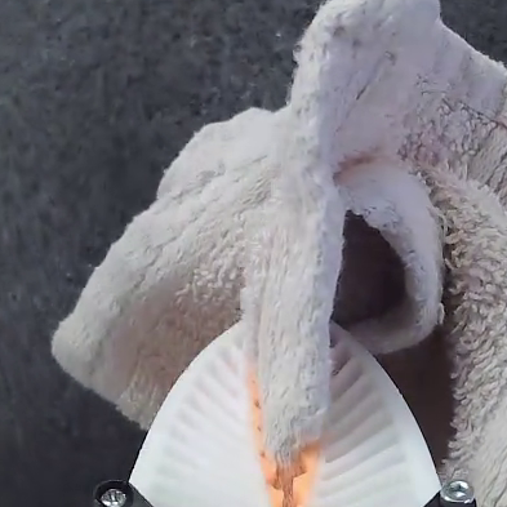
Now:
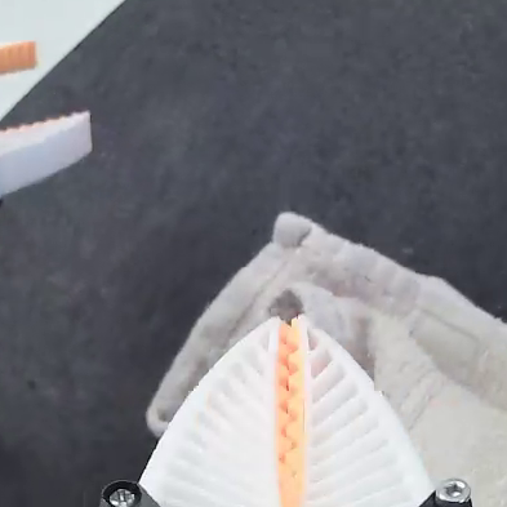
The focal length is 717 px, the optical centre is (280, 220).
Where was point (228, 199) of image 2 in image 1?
[137, 11]
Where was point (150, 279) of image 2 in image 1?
[37, 136]
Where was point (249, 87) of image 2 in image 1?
out of view
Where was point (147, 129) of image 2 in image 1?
out of view
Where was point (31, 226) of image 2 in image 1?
out of view
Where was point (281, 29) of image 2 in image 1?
out of view
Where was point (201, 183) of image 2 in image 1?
out of view
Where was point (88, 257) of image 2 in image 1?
out of view
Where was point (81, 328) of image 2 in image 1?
out of view
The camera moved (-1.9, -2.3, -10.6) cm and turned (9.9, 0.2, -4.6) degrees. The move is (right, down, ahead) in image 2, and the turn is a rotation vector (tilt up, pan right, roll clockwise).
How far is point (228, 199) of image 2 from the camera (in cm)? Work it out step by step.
Match in image 1: (137, 11)
Lens distortion: too large to triangulate
Depth ≈ 33.4 cm
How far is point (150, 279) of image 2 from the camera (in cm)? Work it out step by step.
Match in image 1: (37, 136)
Lens distortion: too large to triangulate
Depth ≈ 33.0 cm
